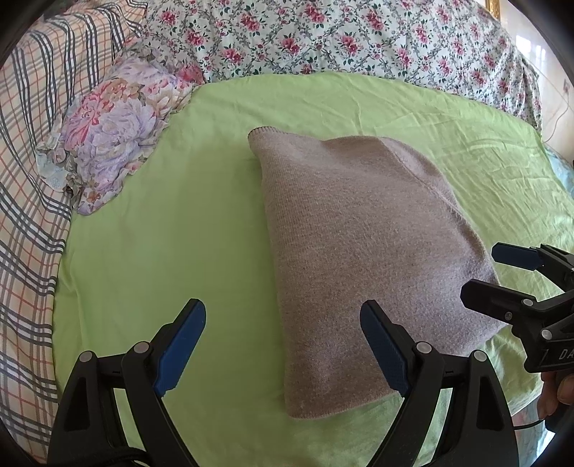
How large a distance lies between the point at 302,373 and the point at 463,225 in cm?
21.0

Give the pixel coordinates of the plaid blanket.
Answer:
[25,201]

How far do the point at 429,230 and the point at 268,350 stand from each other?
18.3 centimetres

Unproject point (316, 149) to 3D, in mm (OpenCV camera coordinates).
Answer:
(45, -122, 276)

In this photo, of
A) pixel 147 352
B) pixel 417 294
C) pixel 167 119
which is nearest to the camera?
pixel 147 352

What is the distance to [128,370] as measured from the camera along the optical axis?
52 mm

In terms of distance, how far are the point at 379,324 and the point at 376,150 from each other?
23.8cm

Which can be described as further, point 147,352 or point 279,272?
point 279,272

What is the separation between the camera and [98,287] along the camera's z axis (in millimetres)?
216

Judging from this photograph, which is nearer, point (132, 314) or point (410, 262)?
point (410, 262)

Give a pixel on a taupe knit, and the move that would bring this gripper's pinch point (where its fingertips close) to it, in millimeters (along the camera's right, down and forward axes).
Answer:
(366,259), offset (65, -21, 33)

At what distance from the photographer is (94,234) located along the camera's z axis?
0.267 metres

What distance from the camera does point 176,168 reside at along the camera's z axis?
1.110ft

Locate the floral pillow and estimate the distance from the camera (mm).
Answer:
[118,133], 324 mm

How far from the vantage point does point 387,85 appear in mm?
415

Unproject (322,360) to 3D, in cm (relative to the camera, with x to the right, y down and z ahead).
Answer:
(2.8, 8.4, 13.9)

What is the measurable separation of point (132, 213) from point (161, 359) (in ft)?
1.014

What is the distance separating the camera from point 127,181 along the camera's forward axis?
1.099ft

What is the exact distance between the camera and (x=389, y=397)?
0.133 metres

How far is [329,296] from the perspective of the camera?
6.05 inches
